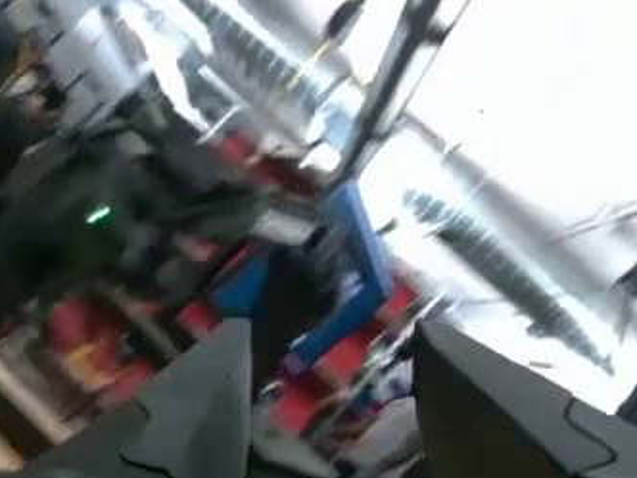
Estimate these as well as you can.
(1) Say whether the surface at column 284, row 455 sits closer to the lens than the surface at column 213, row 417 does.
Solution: no
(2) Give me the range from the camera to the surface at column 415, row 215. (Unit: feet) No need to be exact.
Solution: 16
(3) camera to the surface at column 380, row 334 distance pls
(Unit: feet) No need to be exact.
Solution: 9
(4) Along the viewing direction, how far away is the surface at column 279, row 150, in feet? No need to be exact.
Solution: 8
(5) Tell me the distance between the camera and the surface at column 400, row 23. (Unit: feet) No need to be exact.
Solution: 8
